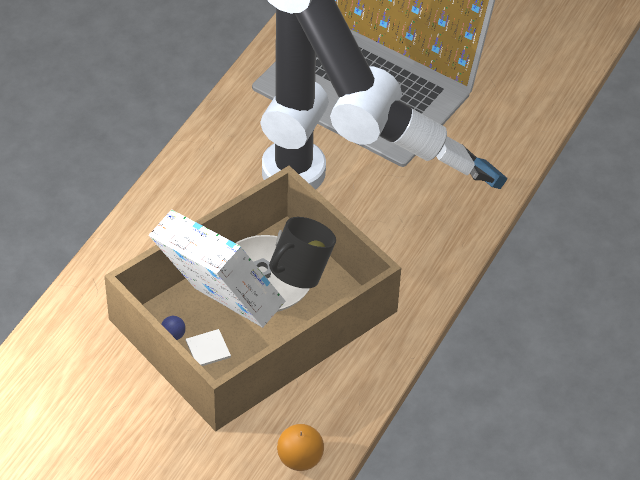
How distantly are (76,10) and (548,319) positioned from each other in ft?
4.905

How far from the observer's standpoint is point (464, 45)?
3.501 m

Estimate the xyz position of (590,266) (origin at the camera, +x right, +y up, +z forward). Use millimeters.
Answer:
(618, -60, 4214)

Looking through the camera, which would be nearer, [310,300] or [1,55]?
[310,300]

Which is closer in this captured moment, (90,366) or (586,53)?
(90,366)

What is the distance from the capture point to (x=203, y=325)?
125.09 inches

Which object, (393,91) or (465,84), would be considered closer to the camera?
(393,91)

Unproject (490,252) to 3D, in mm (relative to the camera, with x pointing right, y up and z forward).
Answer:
(305, -22, 3302)

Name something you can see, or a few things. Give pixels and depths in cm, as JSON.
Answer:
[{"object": "mug", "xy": [301, 255], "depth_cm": 310.8}, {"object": "box", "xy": [217, 268], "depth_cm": 296.1}]

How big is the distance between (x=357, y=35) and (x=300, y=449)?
1014 millimetres

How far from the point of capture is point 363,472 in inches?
151.22

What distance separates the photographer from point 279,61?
3.167 metres

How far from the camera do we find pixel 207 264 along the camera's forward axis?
2.979 metres

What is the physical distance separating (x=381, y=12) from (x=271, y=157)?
1.316 ft

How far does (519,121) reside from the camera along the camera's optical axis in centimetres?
351.3

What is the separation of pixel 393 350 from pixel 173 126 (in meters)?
1.470

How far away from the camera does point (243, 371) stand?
9.765 feet

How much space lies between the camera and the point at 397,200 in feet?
11.078
